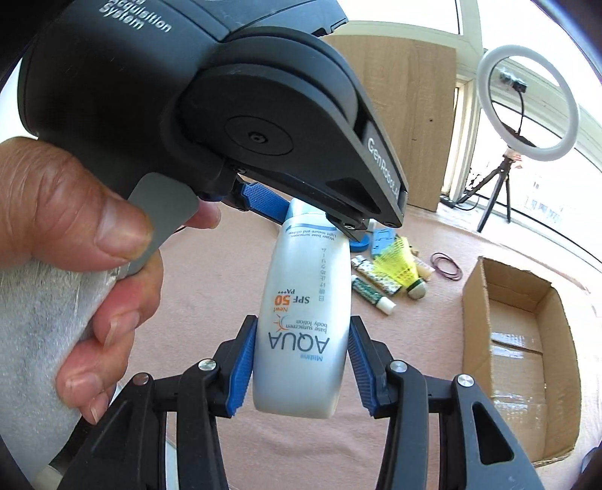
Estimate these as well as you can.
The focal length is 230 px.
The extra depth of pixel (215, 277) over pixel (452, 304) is 5.5 centimeters.
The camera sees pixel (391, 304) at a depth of 26.5 centimeters.
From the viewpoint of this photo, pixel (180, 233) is 42.0 centimeters away.
